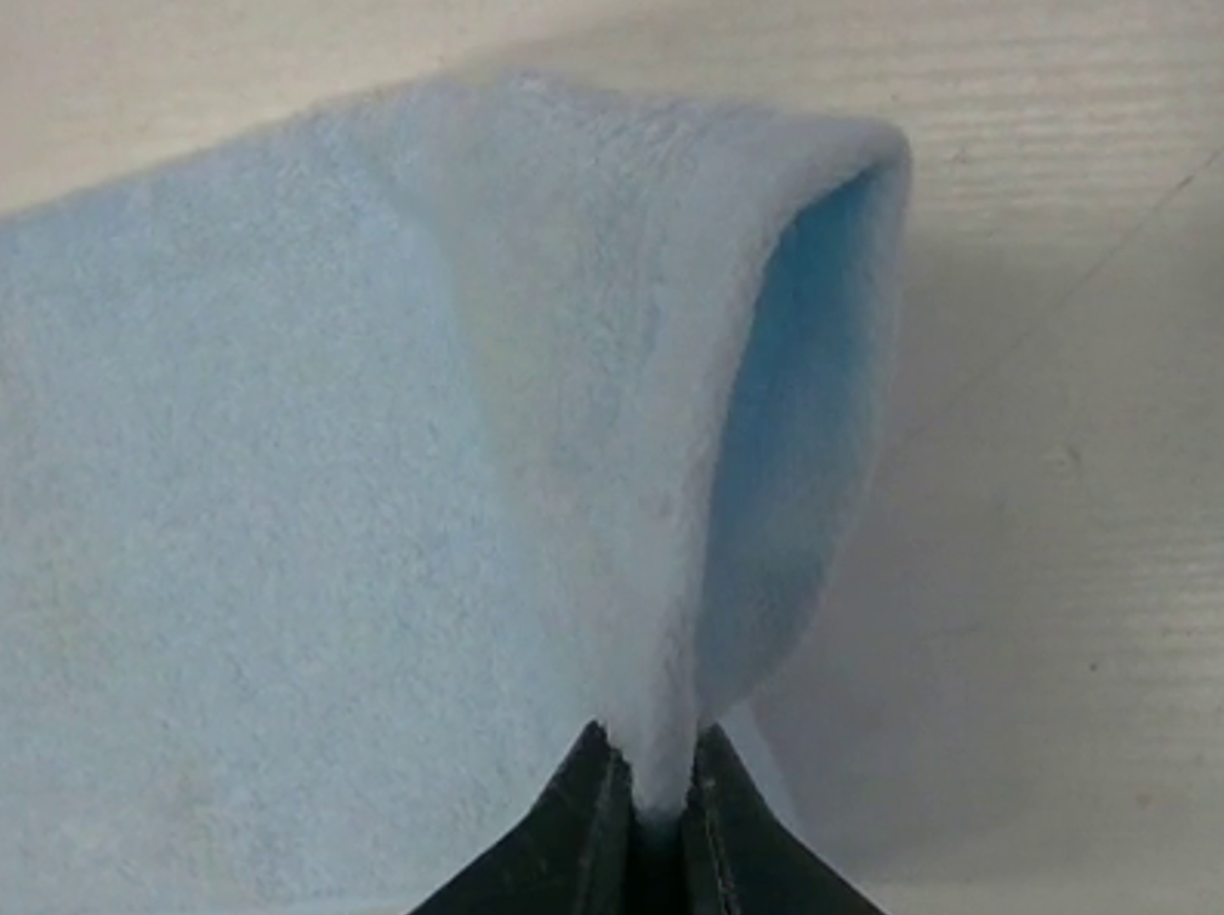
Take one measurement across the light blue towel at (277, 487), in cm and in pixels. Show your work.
Real size ≈ 17.5 cm
Opposite edges: (251, 138), (309, 912)
Apparent size = √((309 - 251)² + (912 - 138)²) = 776 px
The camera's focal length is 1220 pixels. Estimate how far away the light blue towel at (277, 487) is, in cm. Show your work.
Distance from the camera = focal length × real size / apparent size = 1220 × 17.5 / 776 = 27.5 cm
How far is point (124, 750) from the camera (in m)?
0.29
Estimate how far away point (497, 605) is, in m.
0.26
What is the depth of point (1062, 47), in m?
0.20
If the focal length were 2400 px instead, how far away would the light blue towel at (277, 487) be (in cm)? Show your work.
Distance from the camera = focal length × real size / apparent size = 2400 × 17.5 / 776 = 54.1 cm
